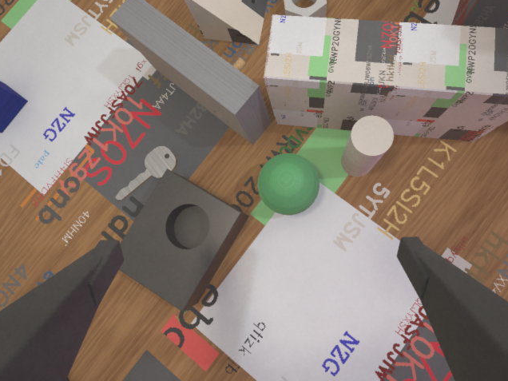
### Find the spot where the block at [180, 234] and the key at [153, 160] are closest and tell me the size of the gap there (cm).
1

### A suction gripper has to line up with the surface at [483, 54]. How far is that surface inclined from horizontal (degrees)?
0

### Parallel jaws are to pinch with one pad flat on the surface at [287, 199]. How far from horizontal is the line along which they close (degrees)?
53

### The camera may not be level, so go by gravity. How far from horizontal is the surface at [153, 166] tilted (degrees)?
0

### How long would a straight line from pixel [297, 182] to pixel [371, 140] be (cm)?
5

